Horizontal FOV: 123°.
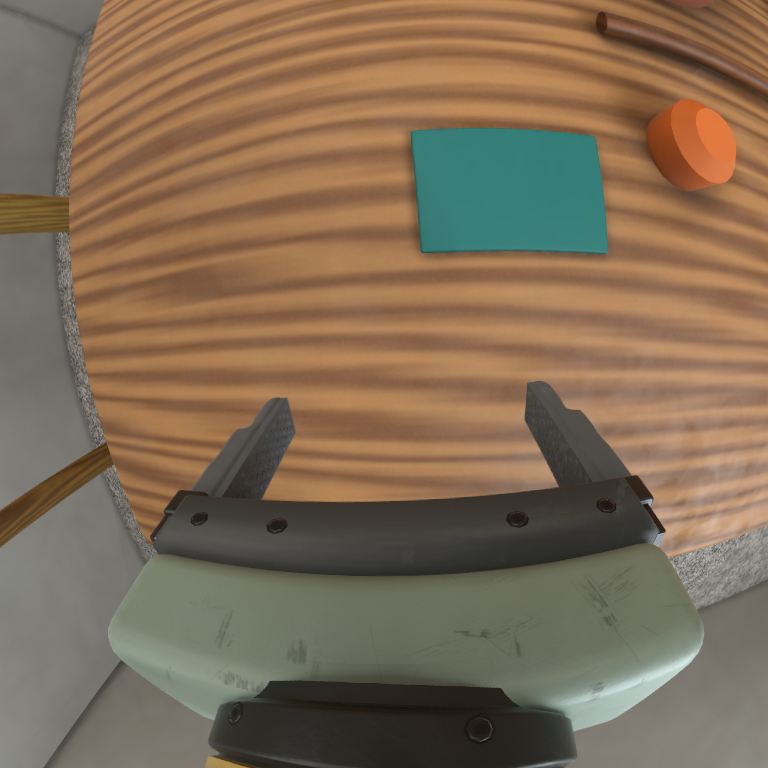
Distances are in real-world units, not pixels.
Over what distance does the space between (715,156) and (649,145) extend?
51 mm

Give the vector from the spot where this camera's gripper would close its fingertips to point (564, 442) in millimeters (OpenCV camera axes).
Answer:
(51, 9, -52)

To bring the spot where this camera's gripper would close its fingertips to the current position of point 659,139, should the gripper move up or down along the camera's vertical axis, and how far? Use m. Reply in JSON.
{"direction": "up", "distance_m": 0.169}

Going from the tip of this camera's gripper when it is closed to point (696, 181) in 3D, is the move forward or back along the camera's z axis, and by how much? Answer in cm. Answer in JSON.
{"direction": "back", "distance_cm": 2.4}

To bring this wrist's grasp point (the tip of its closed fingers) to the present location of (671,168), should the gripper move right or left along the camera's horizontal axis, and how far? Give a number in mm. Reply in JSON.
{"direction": "right", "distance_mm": 176}

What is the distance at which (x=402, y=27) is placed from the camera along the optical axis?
0.16 meters

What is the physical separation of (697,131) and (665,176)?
48 millimetres

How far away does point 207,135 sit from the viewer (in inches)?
7.74

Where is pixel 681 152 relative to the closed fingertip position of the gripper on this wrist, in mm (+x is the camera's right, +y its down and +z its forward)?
(169, -151, -34)

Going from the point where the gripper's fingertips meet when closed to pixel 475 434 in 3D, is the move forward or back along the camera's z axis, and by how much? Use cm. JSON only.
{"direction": "forward", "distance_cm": 7.1}

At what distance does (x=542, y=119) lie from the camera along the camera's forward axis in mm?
167

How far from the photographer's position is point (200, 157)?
7.96 inches

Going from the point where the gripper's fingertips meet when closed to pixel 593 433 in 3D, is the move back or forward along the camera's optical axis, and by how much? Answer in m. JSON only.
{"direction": "back", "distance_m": 0.054}

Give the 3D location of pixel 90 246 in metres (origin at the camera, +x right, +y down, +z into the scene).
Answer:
(-0.272, -0.127, 0.235)

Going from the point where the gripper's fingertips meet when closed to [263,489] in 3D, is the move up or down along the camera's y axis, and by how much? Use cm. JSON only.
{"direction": "down", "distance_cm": 3.0}

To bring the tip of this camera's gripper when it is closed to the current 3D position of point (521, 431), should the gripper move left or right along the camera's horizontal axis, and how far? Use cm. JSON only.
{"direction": "right", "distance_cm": 8.3}

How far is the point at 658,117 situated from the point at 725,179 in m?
0.06

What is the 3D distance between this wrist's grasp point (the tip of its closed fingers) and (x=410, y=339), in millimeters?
71

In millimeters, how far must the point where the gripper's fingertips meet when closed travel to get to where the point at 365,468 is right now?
106

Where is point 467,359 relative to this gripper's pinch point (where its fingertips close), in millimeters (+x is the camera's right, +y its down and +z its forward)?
(42, -27, 57)
